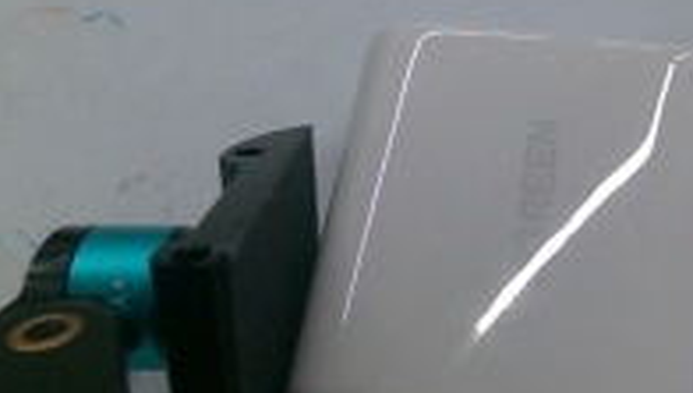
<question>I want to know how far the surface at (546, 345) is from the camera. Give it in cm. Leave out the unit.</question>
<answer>7.3</answer>
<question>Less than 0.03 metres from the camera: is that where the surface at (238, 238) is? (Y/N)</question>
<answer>N</answer>
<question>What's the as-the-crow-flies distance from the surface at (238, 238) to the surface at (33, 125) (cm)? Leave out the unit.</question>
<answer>7.4</answer>
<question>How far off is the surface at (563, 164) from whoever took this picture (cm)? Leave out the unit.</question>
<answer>8.0</answer>
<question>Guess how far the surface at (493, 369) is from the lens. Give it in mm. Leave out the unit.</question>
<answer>73</answer>
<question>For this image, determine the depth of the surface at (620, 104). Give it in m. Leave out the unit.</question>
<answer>0.082</answer>
